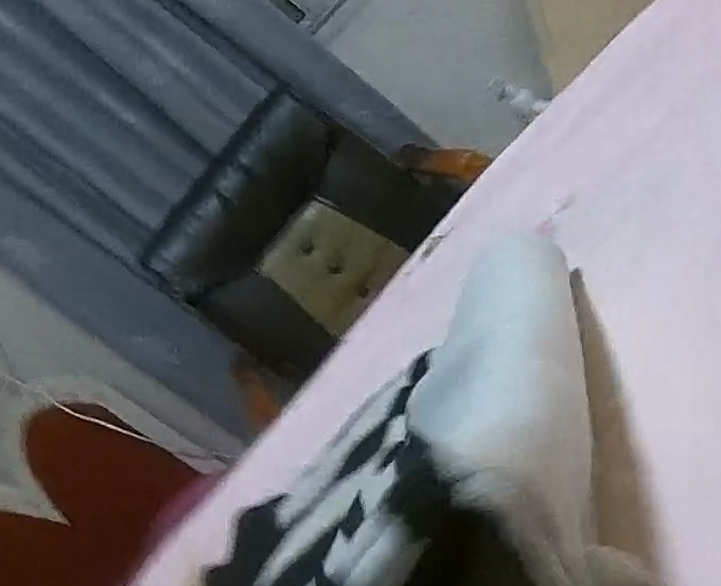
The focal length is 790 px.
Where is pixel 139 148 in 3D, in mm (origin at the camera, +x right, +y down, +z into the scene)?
(-465, -313, 1593)

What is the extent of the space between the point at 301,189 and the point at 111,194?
415 millimetres

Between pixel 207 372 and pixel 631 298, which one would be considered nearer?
pixel 631 298

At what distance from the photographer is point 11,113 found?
151.3 centimetres

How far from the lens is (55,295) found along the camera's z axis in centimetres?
163.2

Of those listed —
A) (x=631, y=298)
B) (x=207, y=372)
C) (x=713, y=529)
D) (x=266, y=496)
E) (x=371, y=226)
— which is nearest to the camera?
(x=713, y=529)

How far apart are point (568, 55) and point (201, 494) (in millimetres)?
1258

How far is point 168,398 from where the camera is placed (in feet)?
5.852

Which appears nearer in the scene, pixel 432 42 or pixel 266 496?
pixel 266 496

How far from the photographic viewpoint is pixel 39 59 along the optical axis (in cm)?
153.4

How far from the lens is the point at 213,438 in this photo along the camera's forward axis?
1806mm

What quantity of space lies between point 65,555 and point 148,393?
1.664 feet

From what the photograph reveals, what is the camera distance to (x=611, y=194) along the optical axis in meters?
0.323

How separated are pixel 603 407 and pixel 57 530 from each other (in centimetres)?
189.6

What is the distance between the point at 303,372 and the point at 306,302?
0.127m

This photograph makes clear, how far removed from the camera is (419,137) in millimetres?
1538

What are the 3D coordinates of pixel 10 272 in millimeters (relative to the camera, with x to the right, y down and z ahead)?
(-818, -81, 1715)

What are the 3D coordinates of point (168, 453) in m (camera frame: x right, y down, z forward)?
(-0.461, 0.360, 1.801)

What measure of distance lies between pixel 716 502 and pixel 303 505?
0.807ft

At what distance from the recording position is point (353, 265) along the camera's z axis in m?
1.450

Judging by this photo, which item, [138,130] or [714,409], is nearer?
[714,409]

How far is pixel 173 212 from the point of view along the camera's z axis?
4.860ft

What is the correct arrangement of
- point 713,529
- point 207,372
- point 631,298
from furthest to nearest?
point 207,372, point 631,298, point 713,529
